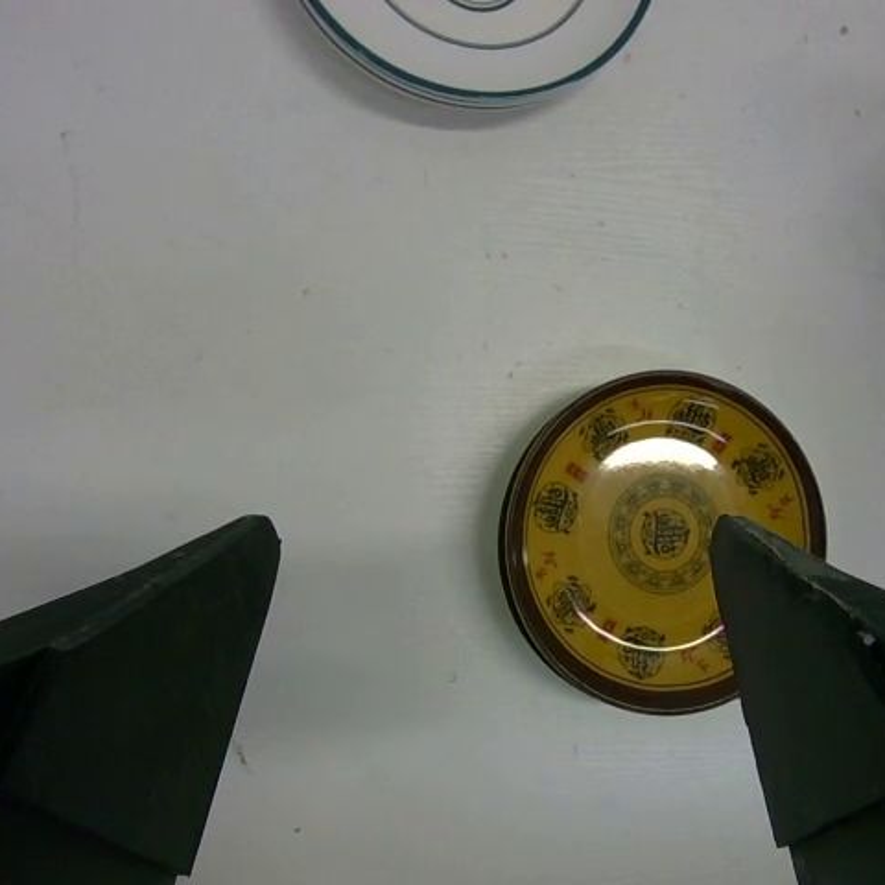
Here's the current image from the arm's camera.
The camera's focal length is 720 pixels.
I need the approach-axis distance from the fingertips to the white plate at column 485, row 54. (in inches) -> 10.5
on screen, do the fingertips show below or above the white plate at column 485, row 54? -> below
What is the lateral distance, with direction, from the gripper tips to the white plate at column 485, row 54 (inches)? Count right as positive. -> -0.3
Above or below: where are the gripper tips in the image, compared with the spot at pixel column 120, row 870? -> above
